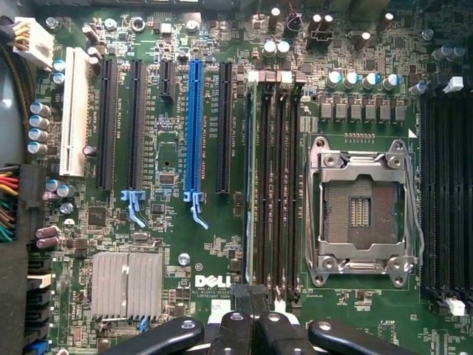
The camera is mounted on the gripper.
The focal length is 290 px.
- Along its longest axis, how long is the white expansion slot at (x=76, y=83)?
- 86 millimetres, roughly.
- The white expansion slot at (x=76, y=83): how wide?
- Close to 15 millimetres.
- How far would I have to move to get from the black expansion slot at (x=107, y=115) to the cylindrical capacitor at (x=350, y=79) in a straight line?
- Somewhere around 169 millimetres.
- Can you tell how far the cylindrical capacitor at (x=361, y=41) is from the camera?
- Estimated at 202 millimetres.
